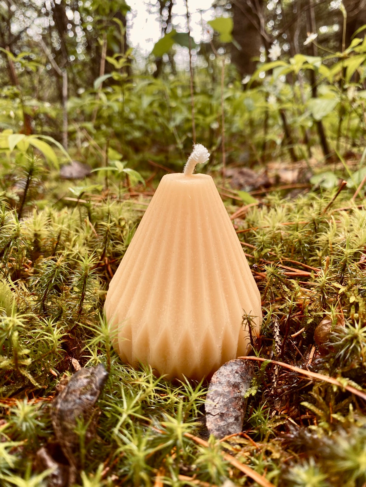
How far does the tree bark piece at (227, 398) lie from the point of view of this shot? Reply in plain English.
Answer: Judging by eye, the tree bark piece at (227, 398) is 17.0 cm from the camera.
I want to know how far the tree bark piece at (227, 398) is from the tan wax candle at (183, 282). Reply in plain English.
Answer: Measured in 3D, the distance from the tree bark piece at (227, 398) to the tan wax candle at (183, 282) is 4.6 cm.
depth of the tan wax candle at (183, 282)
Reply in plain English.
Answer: The tan wax candle at (183, 282) has a depth from the camera of 18.4 cm.
